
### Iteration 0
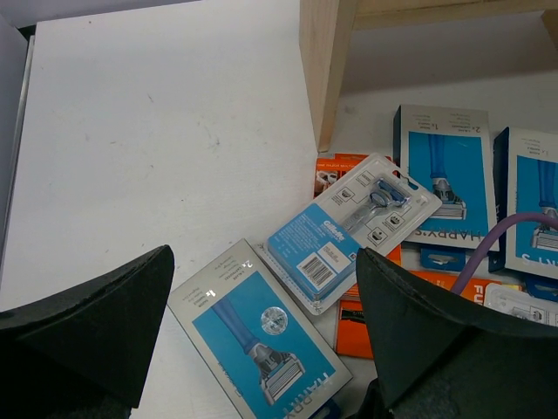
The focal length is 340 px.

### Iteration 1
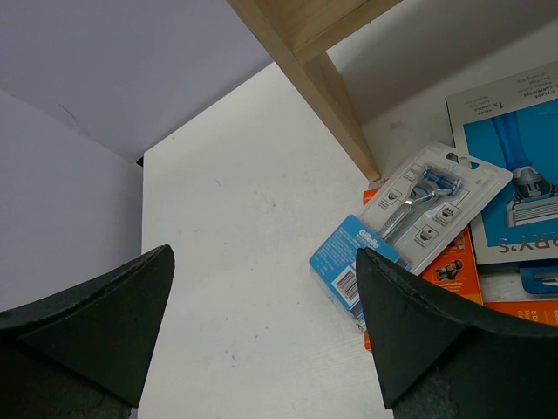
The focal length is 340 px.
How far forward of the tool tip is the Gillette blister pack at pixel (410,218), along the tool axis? approx. 0.127 m
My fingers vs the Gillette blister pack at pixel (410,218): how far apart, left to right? right by 0.132 m
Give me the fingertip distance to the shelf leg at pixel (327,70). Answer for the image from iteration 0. approx. 0.247 m
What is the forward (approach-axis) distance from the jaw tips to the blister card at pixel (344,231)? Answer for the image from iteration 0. approx. 0.135 m
